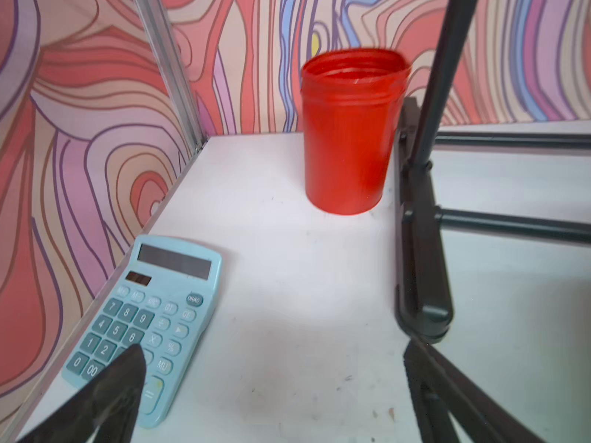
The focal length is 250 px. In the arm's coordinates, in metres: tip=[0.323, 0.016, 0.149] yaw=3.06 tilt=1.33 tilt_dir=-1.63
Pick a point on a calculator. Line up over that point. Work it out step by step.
Calculator: pixel (155, 318)
Going straight down, the gripper lands at: (286, 436)
Error right in the image ~ -0.119 m
Error up in the image ~ 0.083 m
Image right, in the arm's axes = (cos(yaw), sin(yaw)) = (cos(3.06), sin(3.06)) = (-0.997, 0.082)
Image up, in the arm's axes = (-sin(yaw), cos(yaw)) = (-0.082, -0.997)
Move = error right * image right + error up * image up = -0.119 * (-0.997, 0.082) + 0.083 * (-0.082, -0.997) = (0.112, -0.093) m
Target = tip + move = (0.323, 0.016) + (0.112, -0.093) = (0.435, -0.077) m
Distance to move = sqrt(0.112**2 + (-0.093)**2) = 0.146 m
Already lined up (within 0.02 m)? 0.146 >= 0.02, so no
